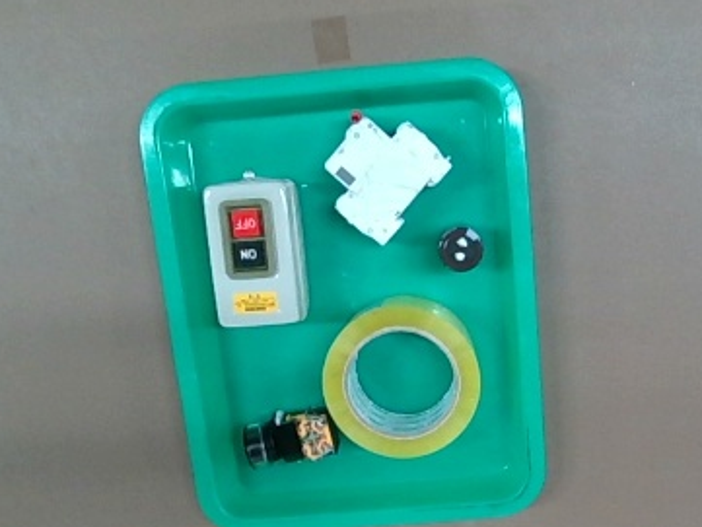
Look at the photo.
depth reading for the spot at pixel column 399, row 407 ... 0.575 meters
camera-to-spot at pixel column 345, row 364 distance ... 0.525 meters
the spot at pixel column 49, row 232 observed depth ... 0.593 meters
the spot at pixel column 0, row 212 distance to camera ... 0.596 meters
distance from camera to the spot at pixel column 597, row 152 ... 0.538 meters
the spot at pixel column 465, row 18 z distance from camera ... 0.539 meters
